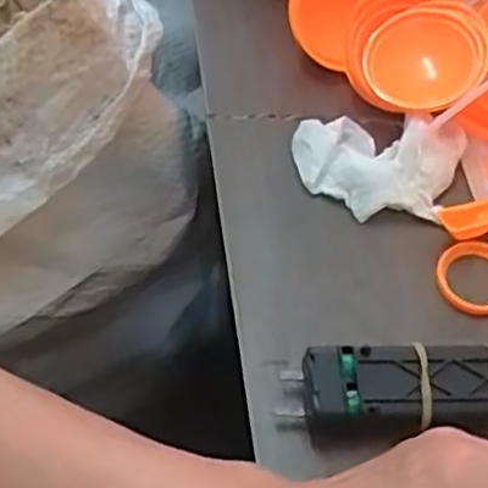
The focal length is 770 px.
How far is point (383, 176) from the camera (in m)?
0.355
